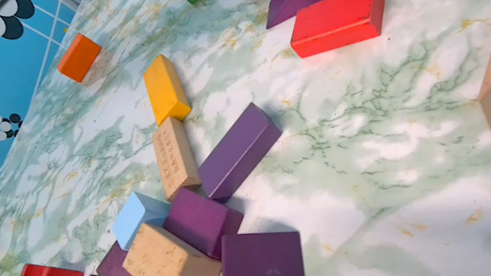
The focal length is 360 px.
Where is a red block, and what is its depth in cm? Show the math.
Location: (339, 22)
Edge pixels: (291, 40), (383, 5)
Span in pixels = √((383 − 291)² + (40 − 5)²) = 98 px
Physical span ≈ 6.1 cm
Distance = focal length × physical span ÷ span in pixels = 360 × 6.1 ÷ 98 = 22.4 cm
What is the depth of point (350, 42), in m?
0.227
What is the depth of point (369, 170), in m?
0.187
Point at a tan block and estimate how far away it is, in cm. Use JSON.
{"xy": [167, 265], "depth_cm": 20.6}
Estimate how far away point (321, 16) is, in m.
0.233
